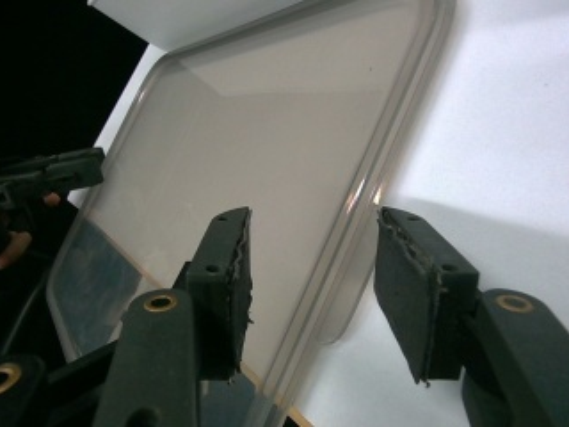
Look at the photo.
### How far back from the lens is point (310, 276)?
5.1 inches

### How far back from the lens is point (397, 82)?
5.3 inches

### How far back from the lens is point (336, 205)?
5.2 inches

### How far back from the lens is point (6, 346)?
13.0 inches

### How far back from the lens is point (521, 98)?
4.0 inches

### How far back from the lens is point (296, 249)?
5.5 inches

